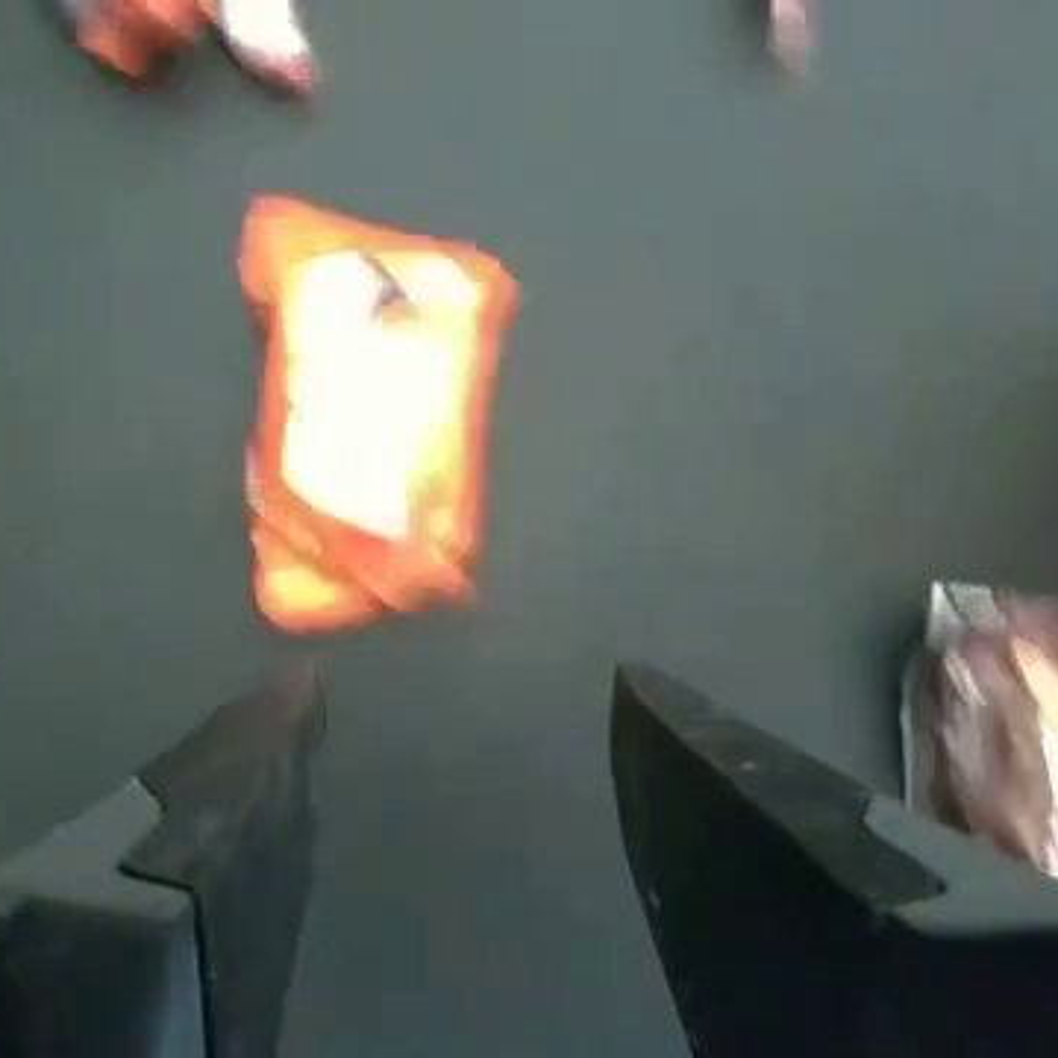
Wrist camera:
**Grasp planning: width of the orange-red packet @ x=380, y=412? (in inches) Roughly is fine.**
Around 2 in across.

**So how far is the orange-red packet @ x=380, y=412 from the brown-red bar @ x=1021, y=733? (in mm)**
About 136 mm apart.

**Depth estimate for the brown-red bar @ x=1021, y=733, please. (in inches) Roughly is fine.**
The camera is 7 in from the brown-red bar @ x=1021, y=733.

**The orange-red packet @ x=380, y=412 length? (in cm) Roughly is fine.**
Best guess, 8 cm.

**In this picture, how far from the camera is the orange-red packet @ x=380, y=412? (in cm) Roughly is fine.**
About 18 cm.

